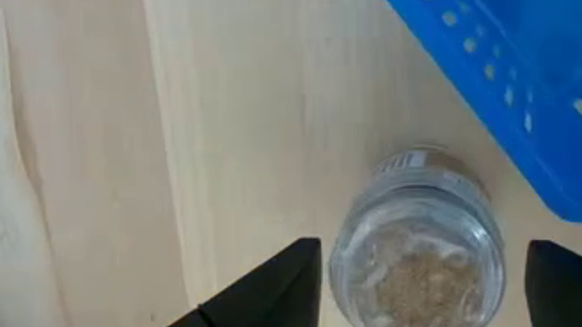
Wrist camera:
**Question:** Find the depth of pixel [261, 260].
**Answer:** 0.191 m

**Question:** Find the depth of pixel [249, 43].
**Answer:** 0.175 m

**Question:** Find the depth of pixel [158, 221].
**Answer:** 0.197 m

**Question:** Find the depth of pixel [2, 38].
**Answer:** 0.196 m

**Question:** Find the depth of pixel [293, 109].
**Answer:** 0.176 m

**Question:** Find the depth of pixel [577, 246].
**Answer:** 0.162 m

